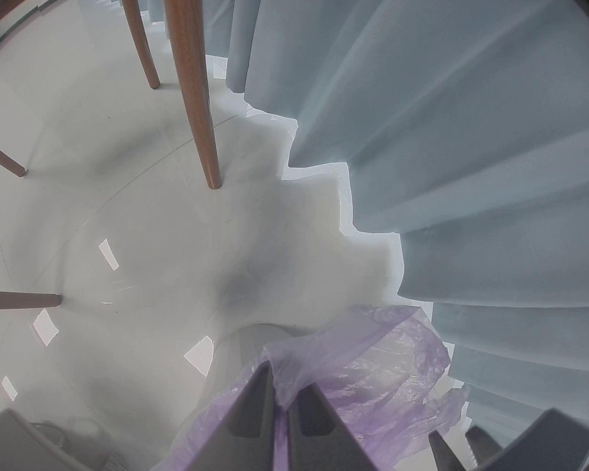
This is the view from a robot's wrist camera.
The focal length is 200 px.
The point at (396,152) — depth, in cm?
30.4
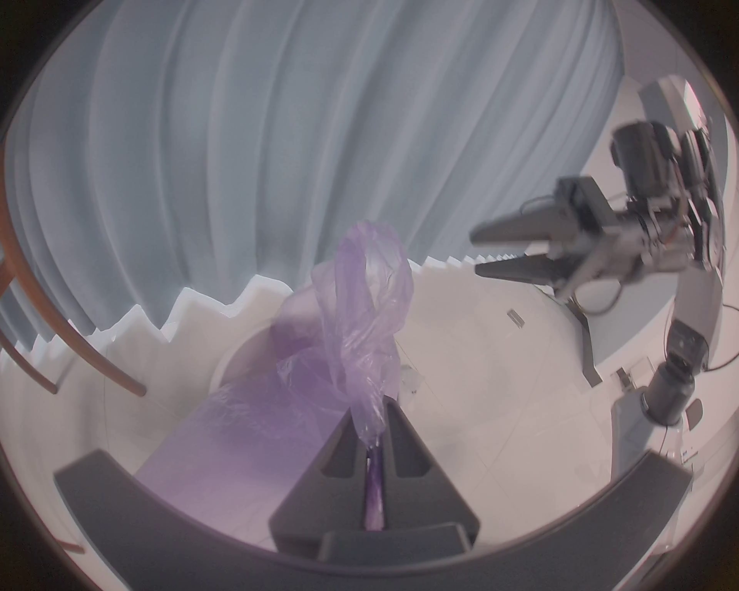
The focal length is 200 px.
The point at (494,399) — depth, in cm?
53.3
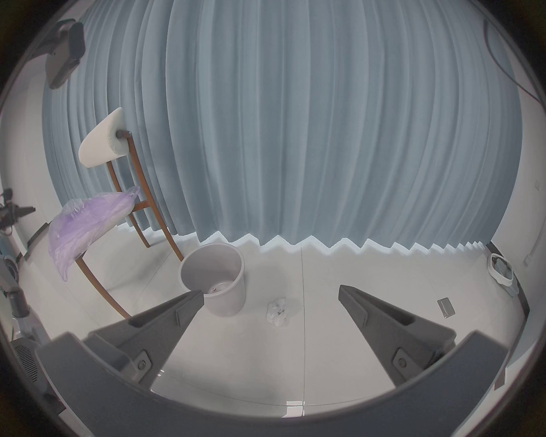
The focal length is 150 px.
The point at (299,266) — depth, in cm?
69.7
